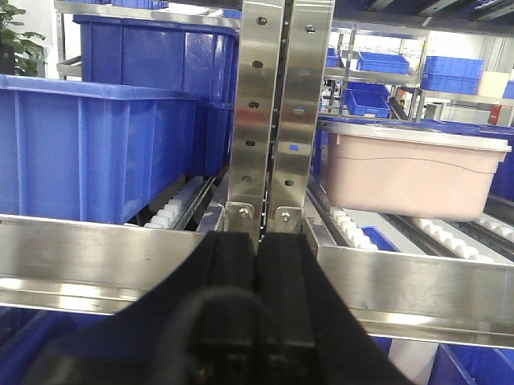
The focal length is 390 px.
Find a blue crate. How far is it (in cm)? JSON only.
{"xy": [91, 150], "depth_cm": 41.7}
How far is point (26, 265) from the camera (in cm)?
41.1
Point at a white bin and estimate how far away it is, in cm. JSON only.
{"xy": [413, 172], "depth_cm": 66.8}
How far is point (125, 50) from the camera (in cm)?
88.5
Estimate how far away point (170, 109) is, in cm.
62.2
